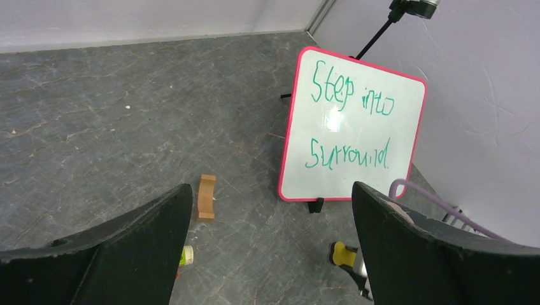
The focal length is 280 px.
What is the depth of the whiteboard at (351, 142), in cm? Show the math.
Real span ≈ 27.6 cm
Edge pixels: (342, 199), (364, 62)
Span in pixels = sqrt((364 - 342)^2 + (199 - 62)^2) = 139 px
Depth = focal length * real span / span in pixels = 280 * 27.6 / 139 = 55.6 cm
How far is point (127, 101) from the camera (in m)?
0.496
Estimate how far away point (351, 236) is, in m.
0.568
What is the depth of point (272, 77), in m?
0.711
